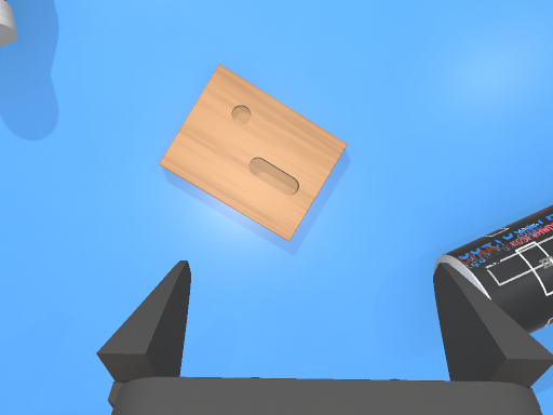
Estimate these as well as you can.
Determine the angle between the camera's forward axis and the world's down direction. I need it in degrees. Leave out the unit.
5
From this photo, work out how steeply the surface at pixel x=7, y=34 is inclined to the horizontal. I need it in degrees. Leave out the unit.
90
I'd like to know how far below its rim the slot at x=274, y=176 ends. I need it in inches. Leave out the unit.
0.3
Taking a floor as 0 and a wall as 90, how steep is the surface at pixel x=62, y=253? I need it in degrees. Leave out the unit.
0
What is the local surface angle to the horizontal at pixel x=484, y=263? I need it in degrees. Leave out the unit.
54
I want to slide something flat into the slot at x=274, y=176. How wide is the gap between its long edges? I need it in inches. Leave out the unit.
0.4
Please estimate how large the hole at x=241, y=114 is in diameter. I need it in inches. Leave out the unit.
0.4
